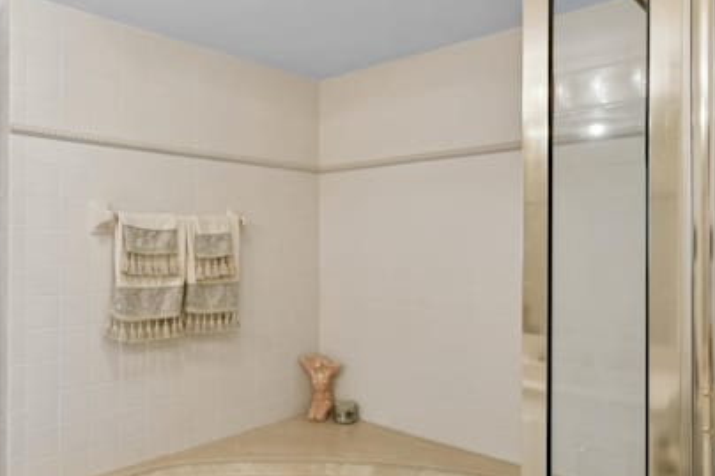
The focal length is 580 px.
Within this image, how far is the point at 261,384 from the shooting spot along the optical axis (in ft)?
9.03

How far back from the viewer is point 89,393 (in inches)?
82.8

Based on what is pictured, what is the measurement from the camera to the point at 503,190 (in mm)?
2454

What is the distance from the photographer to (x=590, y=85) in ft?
3.40

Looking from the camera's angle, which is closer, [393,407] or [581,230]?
[581,230]

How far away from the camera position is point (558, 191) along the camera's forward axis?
953mm

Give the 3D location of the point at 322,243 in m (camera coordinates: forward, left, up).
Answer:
(3.07, 0.19, -0.03)

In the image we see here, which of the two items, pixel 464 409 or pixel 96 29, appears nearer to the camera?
pixel 96 29

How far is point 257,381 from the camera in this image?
108 inches

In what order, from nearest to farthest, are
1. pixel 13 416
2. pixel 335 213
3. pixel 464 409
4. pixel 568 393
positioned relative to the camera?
pixel 568 393
pixel 13 416
pixel 464 409
pixel 335 213

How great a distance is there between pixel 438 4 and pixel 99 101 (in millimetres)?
1319

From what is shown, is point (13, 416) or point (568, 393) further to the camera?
point (13, 416)

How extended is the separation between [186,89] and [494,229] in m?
1.45

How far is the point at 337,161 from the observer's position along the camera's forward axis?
9.80ft

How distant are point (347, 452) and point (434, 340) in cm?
63

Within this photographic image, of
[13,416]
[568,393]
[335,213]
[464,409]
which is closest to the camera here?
[568,393]

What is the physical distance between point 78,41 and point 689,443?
87.2 inches

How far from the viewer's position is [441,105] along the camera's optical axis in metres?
2.63

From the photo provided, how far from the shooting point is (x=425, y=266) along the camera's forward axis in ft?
8.79

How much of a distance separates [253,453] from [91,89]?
5.31ft

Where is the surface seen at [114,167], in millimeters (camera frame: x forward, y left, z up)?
(2189, 956, 277)

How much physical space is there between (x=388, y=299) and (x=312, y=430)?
28.5 inches

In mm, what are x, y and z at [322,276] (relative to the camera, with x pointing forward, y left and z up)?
(3069, 191, -209)
